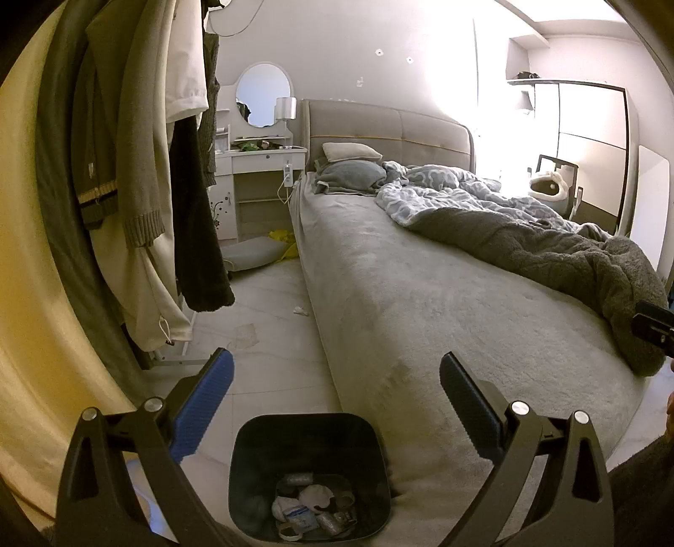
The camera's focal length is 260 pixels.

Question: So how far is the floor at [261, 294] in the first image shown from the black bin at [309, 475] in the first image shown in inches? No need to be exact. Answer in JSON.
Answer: {"result_in": 35}

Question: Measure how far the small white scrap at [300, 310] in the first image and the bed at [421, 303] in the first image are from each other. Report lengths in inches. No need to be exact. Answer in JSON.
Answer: {"result_in": 30}

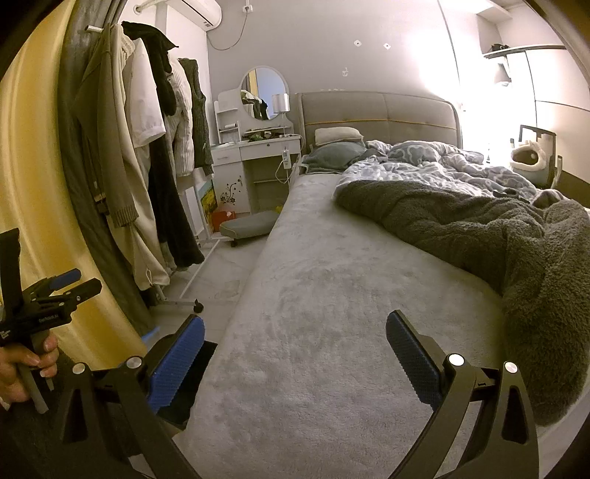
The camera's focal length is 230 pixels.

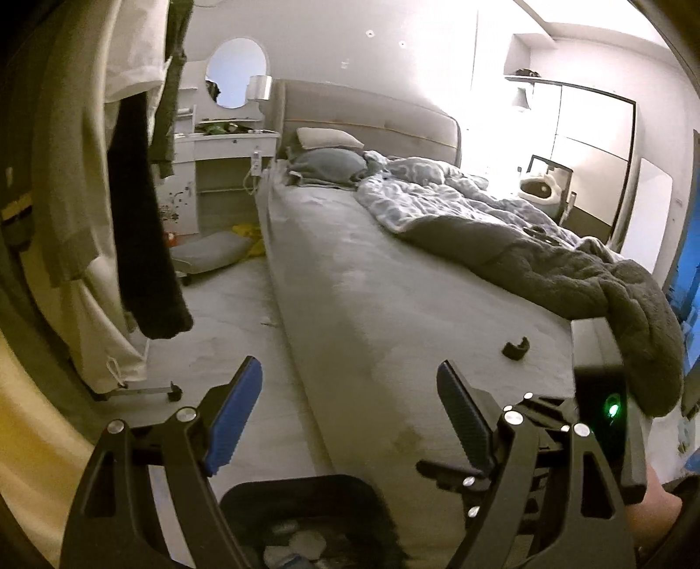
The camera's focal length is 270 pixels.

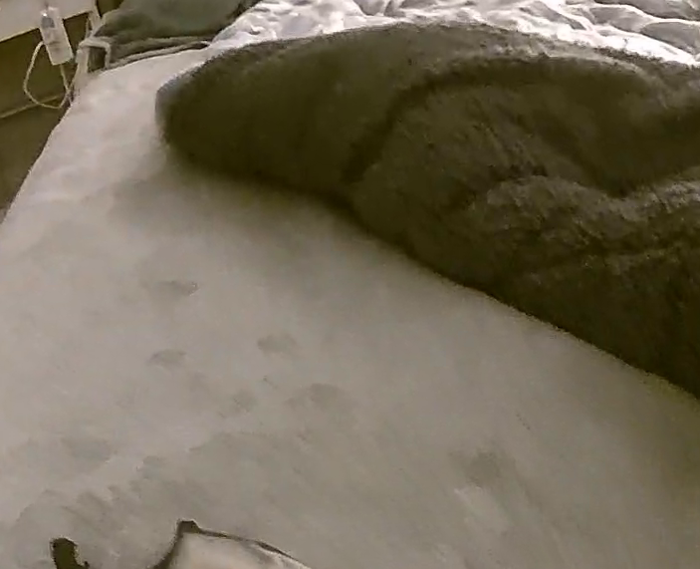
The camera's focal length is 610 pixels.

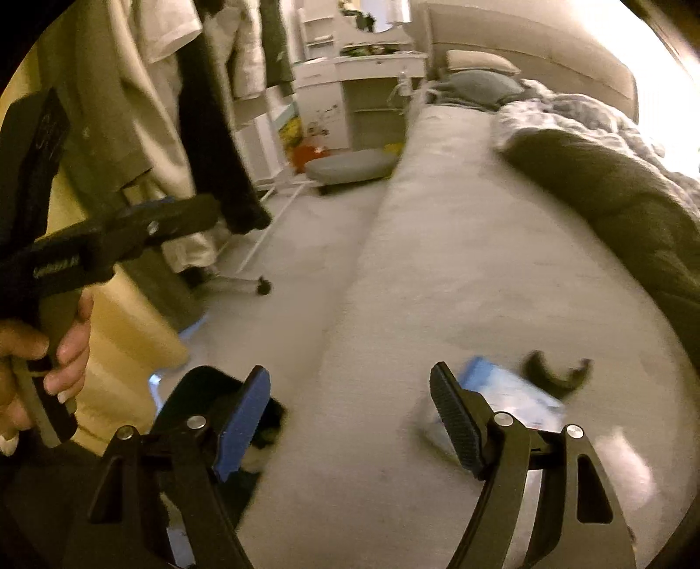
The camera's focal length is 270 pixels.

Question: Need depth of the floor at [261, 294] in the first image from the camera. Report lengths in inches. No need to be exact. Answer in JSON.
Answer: {"result_in": 47}

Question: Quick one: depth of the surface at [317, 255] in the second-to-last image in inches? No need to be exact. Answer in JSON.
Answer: {"result_in": 13}

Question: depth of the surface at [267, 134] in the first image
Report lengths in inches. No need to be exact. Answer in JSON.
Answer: {"result_in": 64}

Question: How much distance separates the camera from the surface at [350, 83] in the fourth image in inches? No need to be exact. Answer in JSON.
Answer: {"result_in": 13}

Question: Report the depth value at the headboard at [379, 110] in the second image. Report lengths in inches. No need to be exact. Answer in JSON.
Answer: {"result_in": 60}

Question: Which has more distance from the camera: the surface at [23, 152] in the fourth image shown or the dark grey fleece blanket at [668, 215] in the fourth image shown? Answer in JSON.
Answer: {"result": "surface at [23, 152] in the fourth image shown"}

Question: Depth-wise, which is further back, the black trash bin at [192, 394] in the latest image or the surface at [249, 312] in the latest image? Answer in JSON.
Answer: {"result": "surface at [249, 312] in the latest image"}

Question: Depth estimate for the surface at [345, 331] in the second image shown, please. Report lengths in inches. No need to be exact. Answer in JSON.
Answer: {"result_in": 10}

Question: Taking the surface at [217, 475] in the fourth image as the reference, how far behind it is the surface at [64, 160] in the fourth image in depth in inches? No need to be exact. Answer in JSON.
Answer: {"result_in": 14}

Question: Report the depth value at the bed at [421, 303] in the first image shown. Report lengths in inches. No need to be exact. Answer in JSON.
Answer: {"result_in": 16}

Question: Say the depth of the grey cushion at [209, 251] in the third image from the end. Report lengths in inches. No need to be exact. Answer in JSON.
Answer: {"result_in": 46}

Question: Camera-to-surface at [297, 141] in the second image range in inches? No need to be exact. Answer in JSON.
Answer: {"result_in": 63}

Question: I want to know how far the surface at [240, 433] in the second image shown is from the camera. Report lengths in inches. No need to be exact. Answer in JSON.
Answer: {"result_in": 6}

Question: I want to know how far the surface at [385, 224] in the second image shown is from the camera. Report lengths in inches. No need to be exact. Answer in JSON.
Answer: {"result_in": 19}

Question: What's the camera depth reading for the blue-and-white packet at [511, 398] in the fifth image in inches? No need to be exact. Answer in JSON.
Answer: {"result_in": 5}

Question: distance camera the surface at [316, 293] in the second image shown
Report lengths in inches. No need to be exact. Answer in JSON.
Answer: {"result_in": 13}

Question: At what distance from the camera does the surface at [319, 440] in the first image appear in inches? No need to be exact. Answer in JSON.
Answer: {"result_in": 15}

